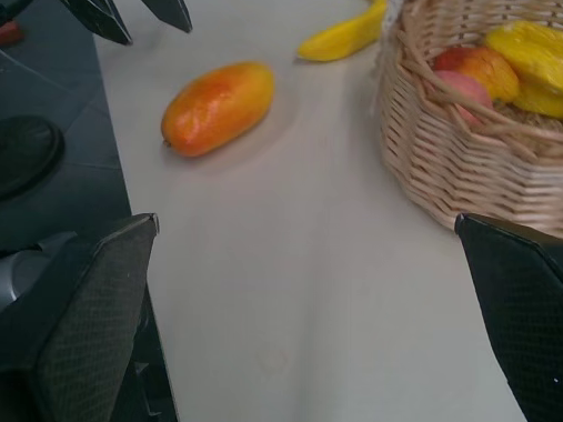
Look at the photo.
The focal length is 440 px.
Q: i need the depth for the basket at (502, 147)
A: That's 0.232m.
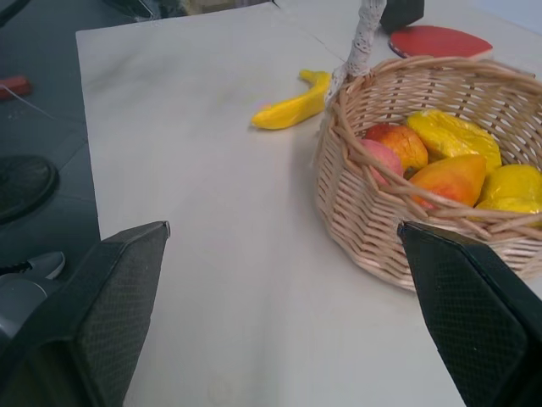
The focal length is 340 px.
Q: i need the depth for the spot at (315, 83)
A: That's 0.423m.
